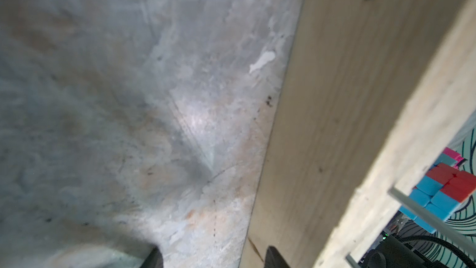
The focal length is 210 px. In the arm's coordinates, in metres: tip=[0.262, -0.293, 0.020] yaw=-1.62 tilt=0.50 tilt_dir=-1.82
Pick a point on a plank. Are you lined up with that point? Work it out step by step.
Plank: pixel (402, 46)
Spot straight below the gripper: (201, 233)
Error right in the image ≈ 0.037 m
Error up in the image ≈ 0.085 m
Image right, in the arm's axes = (cos(yaw), sin(yaw)) = (cos(-1.62), sin(-1.62)) = (-0.049, -0.999)
Image up, in the arm's axes = (-sin(yaw), cos(yaw)) = (0.999, -0.049)
Move = error right × image right + error up × image up = 0.037 × (-0.049, -0.999) + 0.085 × (0.999, -0.049) = (0.083, -0.041) m
New position = tip + move = (0.262, -0.293) + (0.083, -0.041) = (0.345, -0.334) m
Length of the move = √(0.083² + (-0.041)²) = 0.093 m
Lined up (within 0.02 m)? 0.093 ≥ 0.02, so no
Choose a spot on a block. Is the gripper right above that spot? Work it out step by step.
Block: pixel (441, 200)
Spot straight below the gripper: (201, 233)
Error right in the image ≈ 0.265 m
Error up in the image ≈ -0.079 m, after correcting for the viewing angle (in raw pixels, the point is above the landing spot)
Image right, in the arm's axes = (cos(yaw), sin(yaw)) = (cos(-1.62), sin(-1.62)) = (-0.049, -0.999)
Image up, in the arm's axes = (-sin(yaw), cos(yaw)) = (0.999, -0.049)
Move = error right × image right + error up × image up = 0.265 × (-0.049, -0.999) + (-0.079) × (0.999, -0.049) = (-0.092, -0.261) m
New position = tip + move = (0.262, -0.293) + (-0.092, -0.261) = (0.170, -0.554) m
Length of the move = √((-0.092)² + (-0.261)²) = 0.277 m
Lined up (within 0.02 m)? 0.277 ≥ 0.02, so no
